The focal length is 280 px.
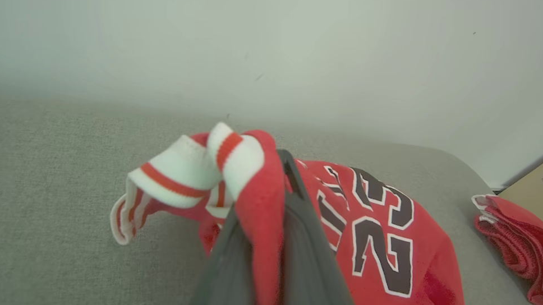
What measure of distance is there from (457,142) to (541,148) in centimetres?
47.0

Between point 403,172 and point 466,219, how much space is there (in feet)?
0.365

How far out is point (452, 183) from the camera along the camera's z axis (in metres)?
0.479

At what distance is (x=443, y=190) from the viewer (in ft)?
1.444

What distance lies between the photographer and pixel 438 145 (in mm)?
760

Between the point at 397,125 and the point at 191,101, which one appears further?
the point at 397,125

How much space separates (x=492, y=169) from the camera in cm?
95.5

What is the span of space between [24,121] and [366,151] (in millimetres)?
432

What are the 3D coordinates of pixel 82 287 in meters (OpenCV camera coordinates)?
(-0.115, 0.083, 0.160)

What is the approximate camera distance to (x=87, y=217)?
0.190 meters

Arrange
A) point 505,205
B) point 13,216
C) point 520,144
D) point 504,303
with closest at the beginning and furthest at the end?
point 13,216, point 504,303, point 505,205, point 520,144

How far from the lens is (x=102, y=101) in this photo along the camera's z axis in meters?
0.416

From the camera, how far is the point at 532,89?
69.3 centimetres

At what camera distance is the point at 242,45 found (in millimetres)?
417

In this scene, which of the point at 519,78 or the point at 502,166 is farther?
the point at 502,166

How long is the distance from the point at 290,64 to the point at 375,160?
211mm

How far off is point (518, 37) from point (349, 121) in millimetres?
397

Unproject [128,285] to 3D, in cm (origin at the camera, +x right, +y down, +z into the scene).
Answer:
(-9.2, 8.6, 17.0)

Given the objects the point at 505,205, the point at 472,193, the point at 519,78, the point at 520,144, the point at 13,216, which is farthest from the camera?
the point at 520,144

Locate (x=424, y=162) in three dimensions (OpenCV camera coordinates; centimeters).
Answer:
(28.2, 1.9, 50.0)

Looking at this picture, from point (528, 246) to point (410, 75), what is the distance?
35.7cm

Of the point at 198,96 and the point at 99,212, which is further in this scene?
the point at 198,96

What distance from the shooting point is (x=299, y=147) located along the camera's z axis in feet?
1.237
